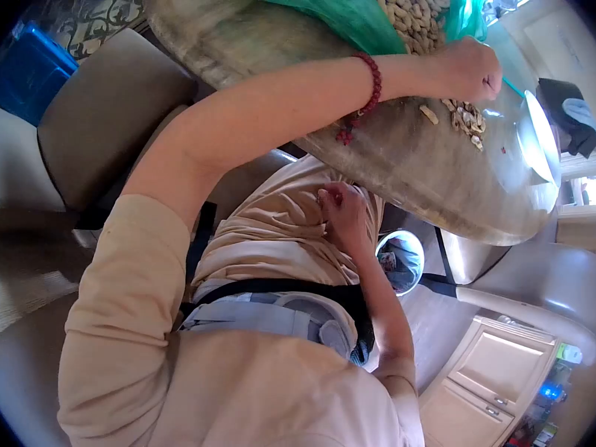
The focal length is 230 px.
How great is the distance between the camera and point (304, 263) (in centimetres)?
34.0

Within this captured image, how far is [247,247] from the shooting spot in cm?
35.9

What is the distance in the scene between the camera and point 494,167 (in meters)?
0.238

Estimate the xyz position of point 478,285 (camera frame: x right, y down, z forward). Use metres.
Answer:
(0.622, 0.210, 0.587)

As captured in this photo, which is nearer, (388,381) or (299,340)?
(299,340)

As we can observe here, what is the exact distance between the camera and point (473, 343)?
1024 millimetres

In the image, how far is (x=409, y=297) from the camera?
1.059 m

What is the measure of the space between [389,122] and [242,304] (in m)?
0.275

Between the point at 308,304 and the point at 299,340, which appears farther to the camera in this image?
the point at 308,304

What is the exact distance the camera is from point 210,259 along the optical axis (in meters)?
0.366

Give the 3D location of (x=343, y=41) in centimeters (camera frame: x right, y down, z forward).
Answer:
(5.3, -21.5, 20.3)

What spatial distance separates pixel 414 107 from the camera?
0.210 meters

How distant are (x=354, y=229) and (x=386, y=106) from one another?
0.690 ft

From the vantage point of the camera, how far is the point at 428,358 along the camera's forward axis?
1060 millimetres

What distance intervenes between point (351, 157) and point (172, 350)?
23.2cm

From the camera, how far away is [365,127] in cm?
19.6

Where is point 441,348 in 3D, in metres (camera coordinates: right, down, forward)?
(0.911, 0.790, 1.081)

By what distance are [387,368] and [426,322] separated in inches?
40.57

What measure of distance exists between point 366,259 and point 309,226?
0.129 meters

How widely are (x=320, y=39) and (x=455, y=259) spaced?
0.750 meters
